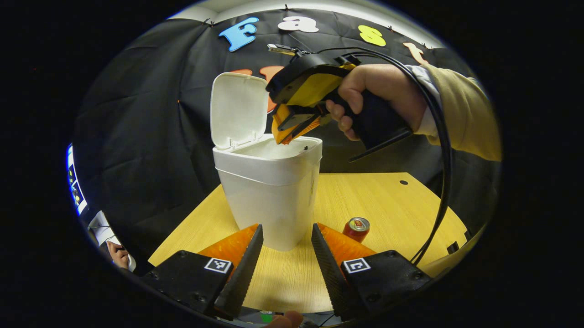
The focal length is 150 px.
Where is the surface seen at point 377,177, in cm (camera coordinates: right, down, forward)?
(45.5, 5.8, 67.6)

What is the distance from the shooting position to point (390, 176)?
676 mm

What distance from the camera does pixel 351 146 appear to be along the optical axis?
2.090 ft

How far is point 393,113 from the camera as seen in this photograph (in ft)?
0.34

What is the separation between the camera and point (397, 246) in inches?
10.32

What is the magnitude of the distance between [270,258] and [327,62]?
40.8cm

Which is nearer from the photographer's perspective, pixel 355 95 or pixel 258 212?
pixel 355 95

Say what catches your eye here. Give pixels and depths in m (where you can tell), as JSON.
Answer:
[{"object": "pop can", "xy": [356, 228], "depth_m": 0.265}, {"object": "white garbage bin", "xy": [267, 191], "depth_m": 0.223}, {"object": "black cable", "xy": [447, 182]}, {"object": "wooden table", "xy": [392, 205], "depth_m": 0.447}]

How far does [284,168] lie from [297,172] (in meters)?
0.02

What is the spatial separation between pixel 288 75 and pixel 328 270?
0.580 ft

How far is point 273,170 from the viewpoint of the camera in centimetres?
20.1

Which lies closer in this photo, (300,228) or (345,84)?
(345,84)

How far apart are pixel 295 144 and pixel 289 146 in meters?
0.02

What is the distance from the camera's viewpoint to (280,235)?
273mm

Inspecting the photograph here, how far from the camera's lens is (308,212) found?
0.34 meters

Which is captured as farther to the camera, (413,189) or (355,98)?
(413,189)

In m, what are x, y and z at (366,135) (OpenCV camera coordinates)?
(0.076, -0.037, 0.130)

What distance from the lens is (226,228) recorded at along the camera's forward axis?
363 mm
